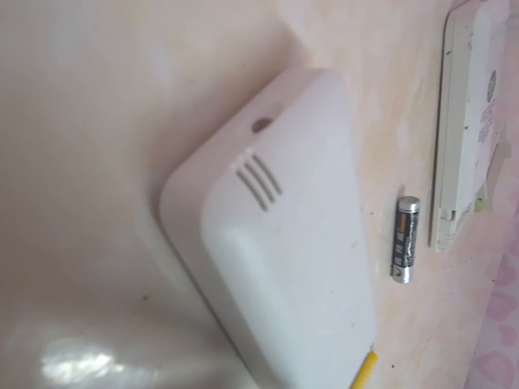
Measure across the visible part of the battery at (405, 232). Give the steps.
Actual size ≈ 4.3 cm
Edge pixels: (400, 282), (409, 196)
Size in pixels = √((409 - 400)² + (282 - 196)²) = 86 px
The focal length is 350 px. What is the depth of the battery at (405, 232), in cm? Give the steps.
Depth = focal length · actual size / size in pixels = 350 · 4.3 / 86 = 17.5 cm
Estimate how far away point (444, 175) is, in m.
0.199
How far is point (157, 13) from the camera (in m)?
0.062
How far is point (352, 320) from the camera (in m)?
0.113
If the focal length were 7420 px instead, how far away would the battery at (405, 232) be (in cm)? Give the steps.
Depth = focal length · actual size / size in pixels = 7420 · 4.3 / 86 = 371.0 cm
